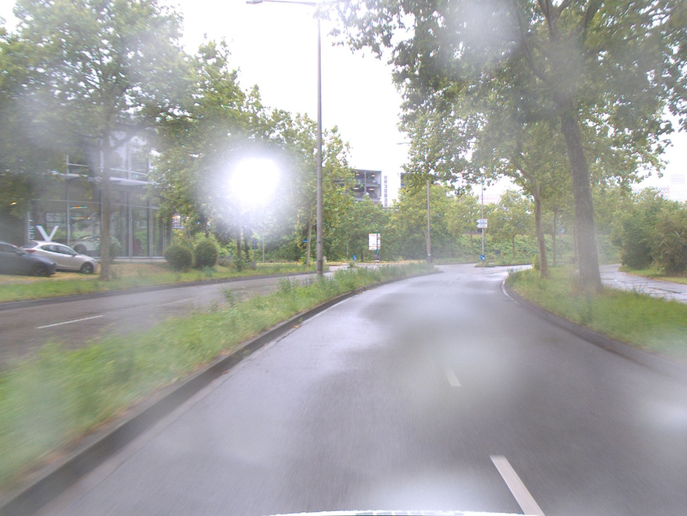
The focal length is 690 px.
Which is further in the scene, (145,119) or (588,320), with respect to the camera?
(145,119)

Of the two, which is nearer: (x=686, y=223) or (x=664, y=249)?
(x=686, y=223)

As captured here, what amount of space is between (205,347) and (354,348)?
307cm

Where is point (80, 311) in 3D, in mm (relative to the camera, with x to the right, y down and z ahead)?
(-6704, 1287, 18033)

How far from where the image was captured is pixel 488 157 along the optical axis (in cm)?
3973

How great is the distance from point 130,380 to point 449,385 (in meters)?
3.61

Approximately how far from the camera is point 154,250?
166ft

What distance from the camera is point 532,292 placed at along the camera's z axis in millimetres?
23389

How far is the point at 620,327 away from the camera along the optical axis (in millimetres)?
12738

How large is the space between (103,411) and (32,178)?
26767 mm

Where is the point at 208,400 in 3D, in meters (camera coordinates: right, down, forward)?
(-1.42, 1.43, 7.35)

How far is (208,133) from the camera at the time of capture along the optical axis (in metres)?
28.6

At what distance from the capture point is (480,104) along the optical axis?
28364 millimetres

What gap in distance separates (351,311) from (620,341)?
27.0 ft

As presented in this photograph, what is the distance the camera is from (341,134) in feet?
188

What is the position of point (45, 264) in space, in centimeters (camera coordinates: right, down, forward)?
(-1424, 29, 3386)

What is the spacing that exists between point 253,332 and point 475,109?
2007 centimetres

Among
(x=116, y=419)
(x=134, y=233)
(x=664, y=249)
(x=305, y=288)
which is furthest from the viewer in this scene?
(x=134, y=233)

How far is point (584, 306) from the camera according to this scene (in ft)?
56.4

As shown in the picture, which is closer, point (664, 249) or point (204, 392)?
point (204, 392)

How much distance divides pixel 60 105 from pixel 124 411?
21678 mm

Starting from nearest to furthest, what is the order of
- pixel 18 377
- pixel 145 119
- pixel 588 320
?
pixel 18 377 → pixel 588 320 → pixel 145 119

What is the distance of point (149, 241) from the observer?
166ft
